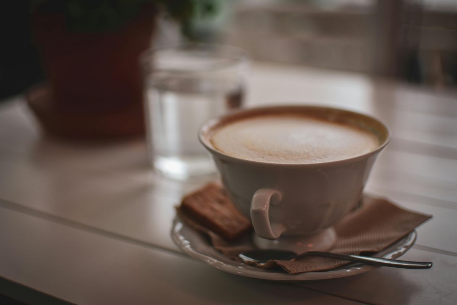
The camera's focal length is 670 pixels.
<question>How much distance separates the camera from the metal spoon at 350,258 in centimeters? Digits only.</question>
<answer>35.8</answer>
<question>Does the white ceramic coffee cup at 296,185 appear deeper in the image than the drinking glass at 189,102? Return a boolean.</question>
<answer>false</answer>
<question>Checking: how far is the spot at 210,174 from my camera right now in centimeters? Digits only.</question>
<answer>51.0</answer>
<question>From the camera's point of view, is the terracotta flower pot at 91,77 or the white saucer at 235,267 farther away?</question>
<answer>terracotta flower pot</answer>
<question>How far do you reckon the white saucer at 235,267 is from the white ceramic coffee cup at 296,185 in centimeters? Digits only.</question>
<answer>5.5</answer>
